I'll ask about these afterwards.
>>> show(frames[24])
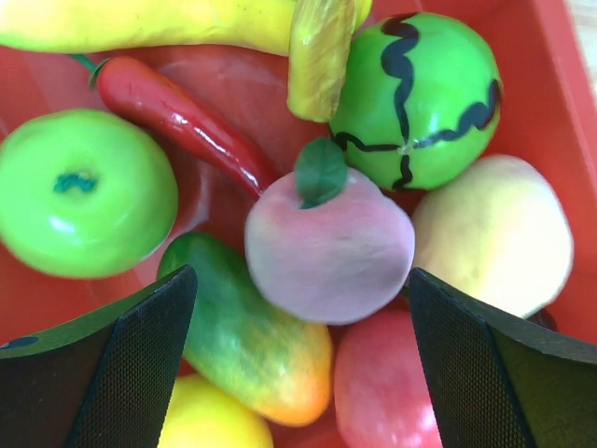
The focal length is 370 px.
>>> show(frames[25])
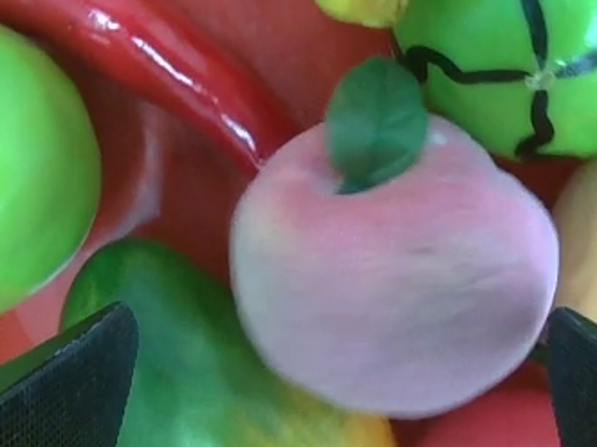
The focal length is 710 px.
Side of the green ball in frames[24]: right.
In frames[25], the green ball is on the right.
